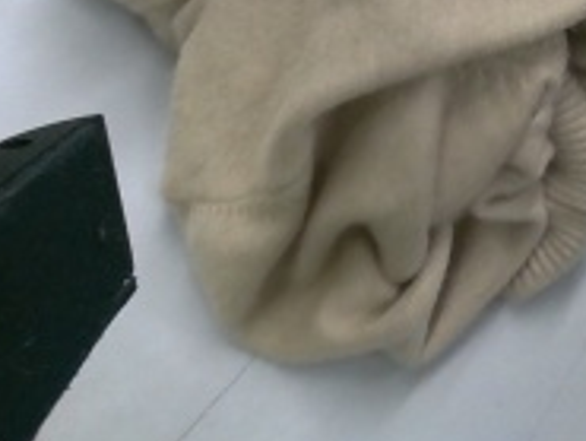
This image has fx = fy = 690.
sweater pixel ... (413, 96)
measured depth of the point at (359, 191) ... 0.195 m.
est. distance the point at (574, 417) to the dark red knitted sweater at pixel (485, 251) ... Not in frame.
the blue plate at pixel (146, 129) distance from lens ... Not in view.
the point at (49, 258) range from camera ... 0.078 m.
